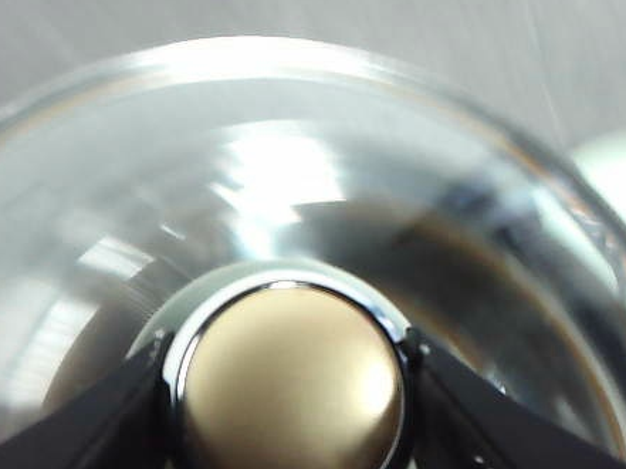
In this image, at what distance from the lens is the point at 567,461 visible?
0.083 meters

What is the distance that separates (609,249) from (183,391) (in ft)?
0.870

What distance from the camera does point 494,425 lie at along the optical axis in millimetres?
93

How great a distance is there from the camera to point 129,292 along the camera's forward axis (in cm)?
22.1

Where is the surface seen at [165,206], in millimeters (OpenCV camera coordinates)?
(-53, -10, 228)

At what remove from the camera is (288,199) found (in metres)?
0.221

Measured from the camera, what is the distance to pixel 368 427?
10.9cm

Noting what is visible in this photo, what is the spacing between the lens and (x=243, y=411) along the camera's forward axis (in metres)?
0.110

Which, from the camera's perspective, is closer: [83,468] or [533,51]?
[83,468]

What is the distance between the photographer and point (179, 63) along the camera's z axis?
0.294m

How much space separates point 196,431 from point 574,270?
12.9 centimetres

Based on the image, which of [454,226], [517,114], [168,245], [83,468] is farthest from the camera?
[517,114]

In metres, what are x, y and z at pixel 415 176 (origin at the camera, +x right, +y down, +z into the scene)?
(0.034, -0.019, 0.214)

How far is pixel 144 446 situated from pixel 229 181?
5.04 inches

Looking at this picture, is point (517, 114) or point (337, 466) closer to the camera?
point (337, 466)

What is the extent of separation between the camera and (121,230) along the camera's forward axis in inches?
9.00

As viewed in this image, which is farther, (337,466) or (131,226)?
(131,226)

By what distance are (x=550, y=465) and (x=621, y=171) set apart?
40.5cm

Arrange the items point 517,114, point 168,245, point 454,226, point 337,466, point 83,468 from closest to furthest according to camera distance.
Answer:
1. point 83,468
2. point 337,466
3. point 454,226
4. point 168,245
5. point 517,114

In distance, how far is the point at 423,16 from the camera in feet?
1.681

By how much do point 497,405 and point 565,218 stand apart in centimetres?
12.2

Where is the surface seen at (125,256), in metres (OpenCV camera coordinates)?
(-0.066, 0.008, 0.225)

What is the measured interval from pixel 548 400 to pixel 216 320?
119 mm
